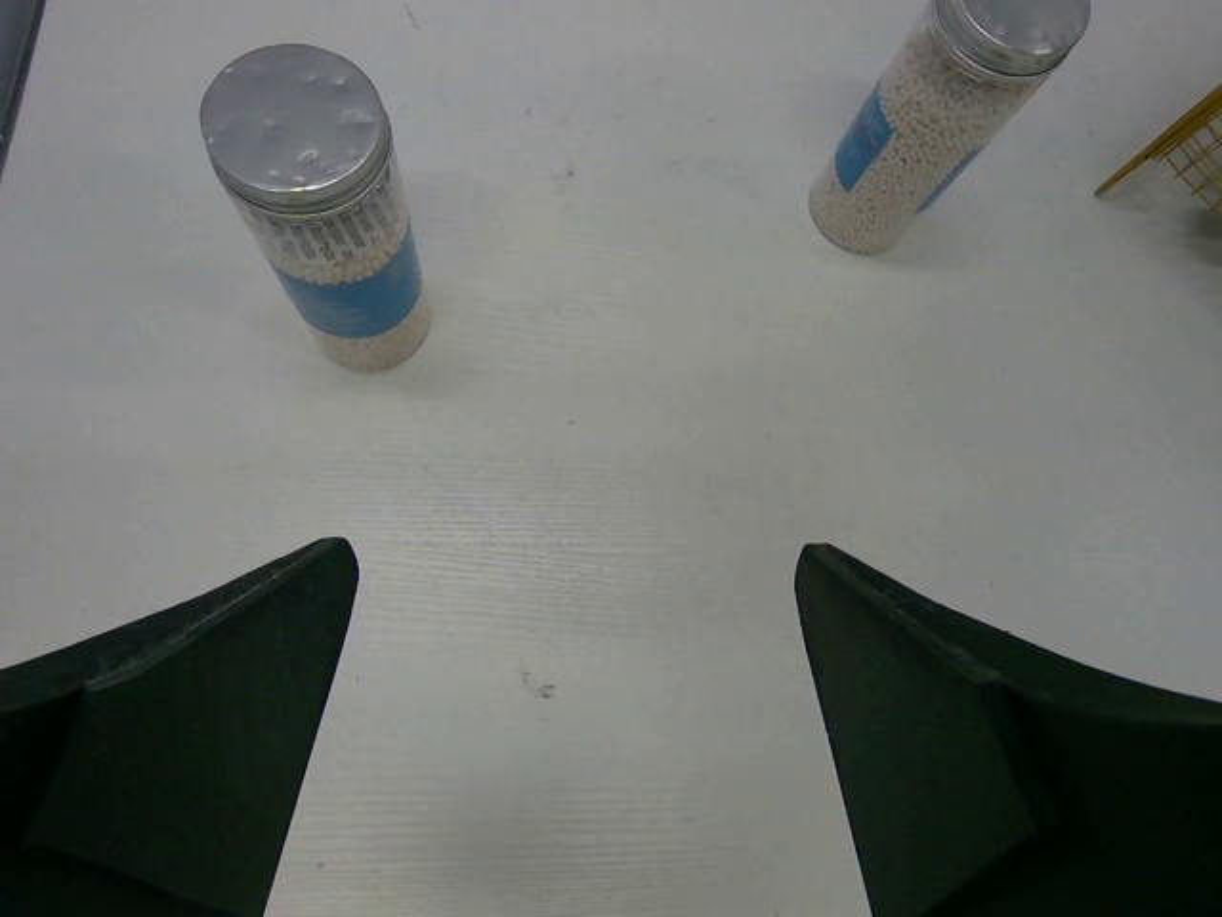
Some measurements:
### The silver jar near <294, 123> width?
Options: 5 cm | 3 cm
5 cm

